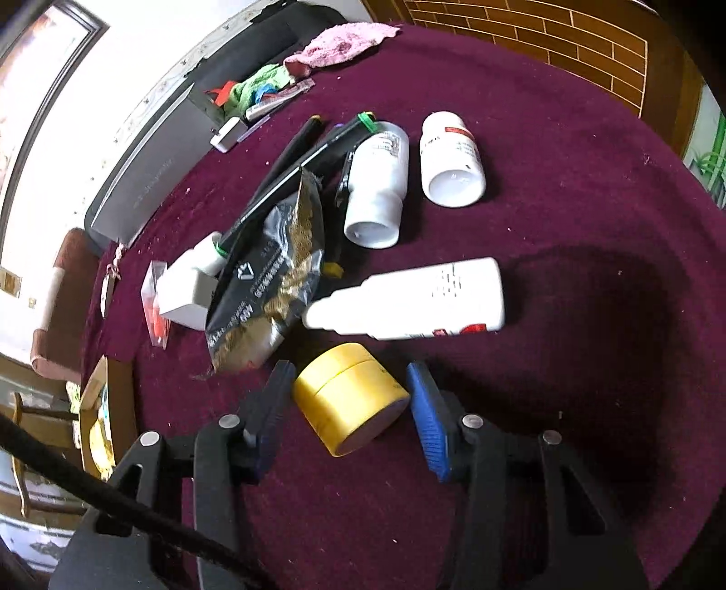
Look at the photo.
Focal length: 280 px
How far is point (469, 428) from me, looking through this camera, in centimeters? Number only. 6.9
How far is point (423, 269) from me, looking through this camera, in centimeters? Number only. 11.2
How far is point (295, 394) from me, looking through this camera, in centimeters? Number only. 10.5
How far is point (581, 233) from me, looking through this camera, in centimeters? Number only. 10.3
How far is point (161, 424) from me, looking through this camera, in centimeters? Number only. 19.7
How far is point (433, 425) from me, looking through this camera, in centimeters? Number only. 7.7
